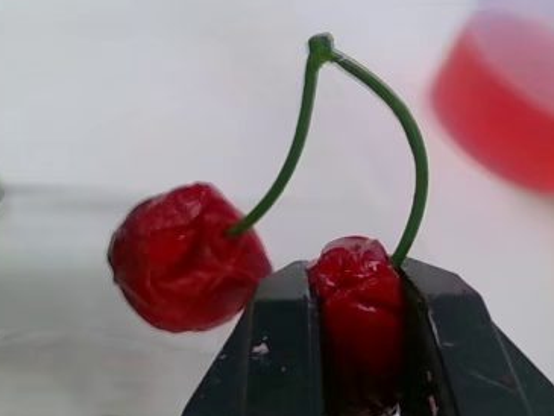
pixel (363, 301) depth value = 81 mm
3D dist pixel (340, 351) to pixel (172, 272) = 34 mm
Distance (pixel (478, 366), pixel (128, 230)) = 64 mm
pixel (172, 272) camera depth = 101 mm
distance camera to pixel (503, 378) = 64 mm
